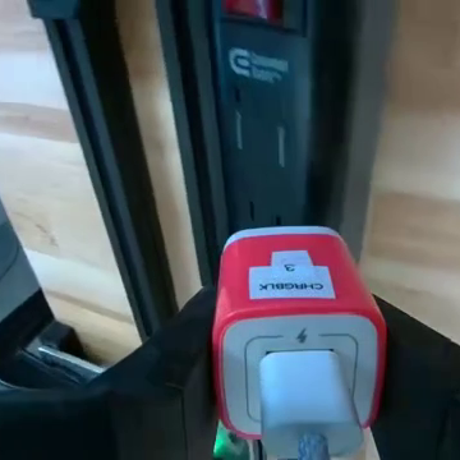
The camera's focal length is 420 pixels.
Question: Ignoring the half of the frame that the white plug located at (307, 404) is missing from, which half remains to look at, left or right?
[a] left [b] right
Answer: b

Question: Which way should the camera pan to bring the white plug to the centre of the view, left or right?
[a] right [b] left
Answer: a

